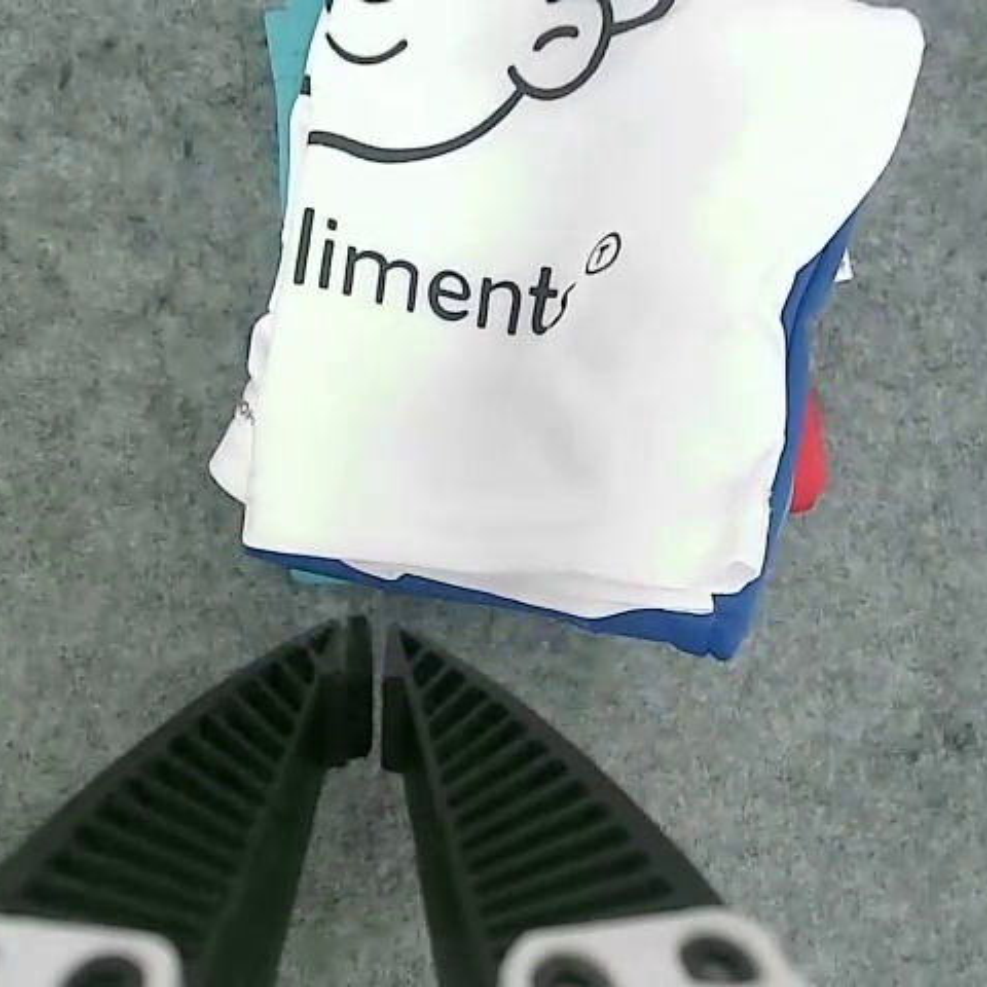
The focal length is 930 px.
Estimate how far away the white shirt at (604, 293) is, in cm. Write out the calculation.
Real size ≈ 13.4 cm
Edge pixels: (282, 230), (811, 334)
Size in the image = sqrt((811 - 282)^2 + (334 - 230)^2) = 539 px
Depth = focal length * real size / size in the image = 930 * 13.4 / 539 = 23.1 cm
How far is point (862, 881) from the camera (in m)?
0.30
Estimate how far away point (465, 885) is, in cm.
8.5
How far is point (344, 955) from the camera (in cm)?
27.5
